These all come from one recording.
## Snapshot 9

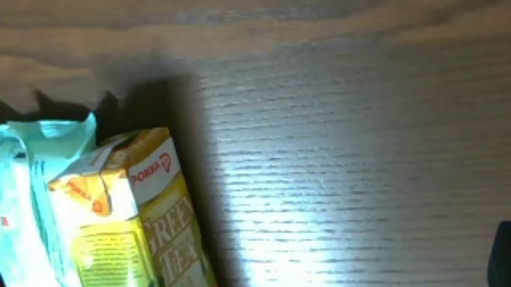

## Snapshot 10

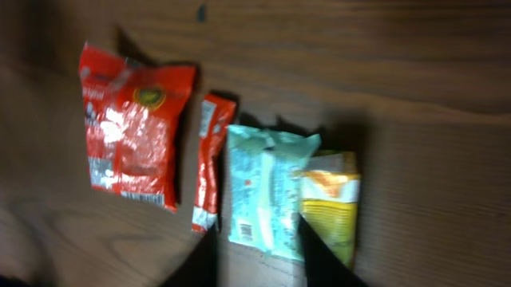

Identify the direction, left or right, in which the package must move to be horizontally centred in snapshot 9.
right
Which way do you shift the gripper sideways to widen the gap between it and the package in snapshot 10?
right
